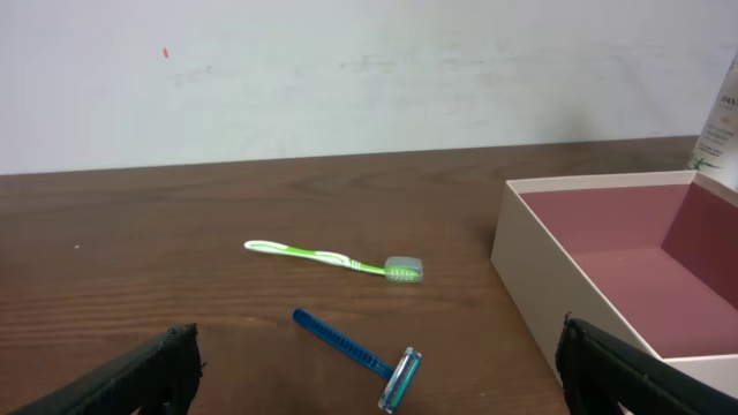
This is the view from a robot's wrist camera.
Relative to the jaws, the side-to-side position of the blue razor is 1.9 cm right.
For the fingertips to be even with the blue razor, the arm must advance 11.0 cm.
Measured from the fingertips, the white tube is 44.7 cm away.
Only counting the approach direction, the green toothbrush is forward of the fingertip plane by 22.6 cm.
